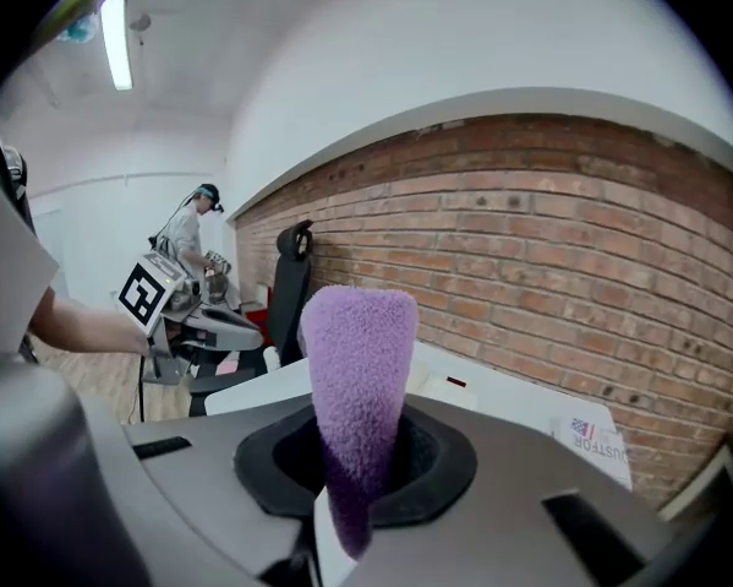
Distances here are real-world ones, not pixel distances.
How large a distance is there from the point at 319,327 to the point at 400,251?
59.2 centimetres

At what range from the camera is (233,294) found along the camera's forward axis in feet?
8.09

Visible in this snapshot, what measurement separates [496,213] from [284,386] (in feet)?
2.21

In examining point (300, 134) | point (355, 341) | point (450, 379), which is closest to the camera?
point (355, 341)

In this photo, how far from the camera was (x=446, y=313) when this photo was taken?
1.780 ft

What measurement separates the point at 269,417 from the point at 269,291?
1.66 m

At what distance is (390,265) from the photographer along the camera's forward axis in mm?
654

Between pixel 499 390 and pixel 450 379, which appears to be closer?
pixel 450 379

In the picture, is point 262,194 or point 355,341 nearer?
point 355,341

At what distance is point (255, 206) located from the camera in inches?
62.25

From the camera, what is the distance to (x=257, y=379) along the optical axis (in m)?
0.38

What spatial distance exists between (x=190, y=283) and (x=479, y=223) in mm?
621

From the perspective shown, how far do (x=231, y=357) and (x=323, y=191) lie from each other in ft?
3.41

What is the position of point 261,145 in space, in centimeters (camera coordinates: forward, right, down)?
(102.9, -76.1, -109.4)

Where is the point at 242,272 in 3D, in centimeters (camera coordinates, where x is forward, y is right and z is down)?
(220.3, -166.8, -28.9)

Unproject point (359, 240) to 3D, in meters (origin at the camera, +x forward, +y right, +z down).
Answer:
(0.737, -0.029, -0.215)

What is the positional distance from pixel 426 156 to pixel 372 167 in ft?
0.73

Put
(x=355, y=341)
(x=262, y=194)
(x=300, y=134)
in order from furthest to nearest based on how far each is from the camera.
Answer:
(x=262, y=194), (x=300, y=134), (x=355, y=341)

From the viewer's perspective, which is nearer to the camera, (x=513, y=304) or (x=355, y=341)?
(x=355, y=341)

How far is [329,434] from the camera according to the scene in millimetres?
59

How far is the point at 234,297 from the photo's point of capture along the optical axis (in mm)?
2483

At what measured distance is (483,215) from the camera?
428 millimetres

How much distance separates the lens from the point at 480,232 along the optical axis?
44.3 centimetres
